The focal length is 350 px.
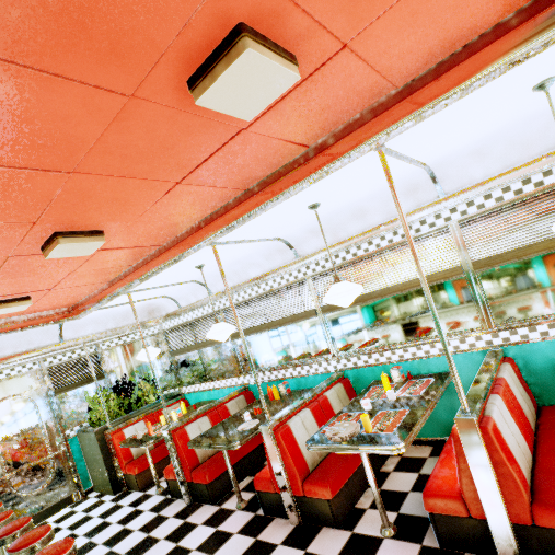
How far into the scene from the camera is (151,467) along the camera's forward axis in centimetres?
551

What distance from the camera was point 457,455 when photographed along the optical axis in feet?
8.03

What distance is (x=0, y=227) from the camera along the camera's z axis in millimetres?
2249

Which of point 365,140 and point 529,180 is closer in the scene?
point 365,140

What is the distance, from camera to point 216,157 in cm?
223

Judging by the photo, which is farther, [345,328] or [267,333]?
[267,333]

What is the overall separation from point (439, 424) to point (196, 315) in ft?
14.8

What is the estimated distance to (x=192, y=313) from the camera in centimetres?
679

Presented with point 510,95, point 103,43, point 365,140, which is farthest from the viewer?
point 510,95

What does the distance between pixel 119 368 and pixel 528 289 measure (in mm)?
7456

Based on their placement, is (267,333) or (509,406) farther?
(267,333)

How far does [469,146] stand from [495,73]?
159 centimetres

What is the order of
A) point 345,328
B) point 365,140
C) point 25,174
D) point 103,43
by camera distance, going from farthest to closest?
1. point 345,328
2. point 365,140
3. point 25,174
4. point 103,43

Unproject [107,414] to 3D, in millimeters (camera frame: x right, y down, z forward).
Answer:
(-3240, 2637, 6662)

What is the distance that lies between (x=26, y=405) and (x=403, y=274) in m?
6.73

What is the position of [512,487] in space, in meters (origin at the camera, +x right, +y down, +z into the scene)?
(1.60, 1.43, 2.24)

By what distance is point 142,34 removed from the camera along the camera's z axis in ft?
4.05

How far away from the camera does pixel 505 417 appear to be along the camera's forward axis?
2603 millimetres

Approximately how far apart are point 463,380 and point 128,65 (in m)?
4.15

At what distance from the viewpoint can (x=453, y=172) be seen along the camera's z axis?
3.55 metres

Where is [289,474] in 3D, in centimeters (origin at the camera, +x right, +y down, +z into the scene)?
(13, 206, 353)

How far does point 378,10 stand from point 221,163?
3.99ft

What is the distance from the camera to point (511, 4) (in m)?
1.68
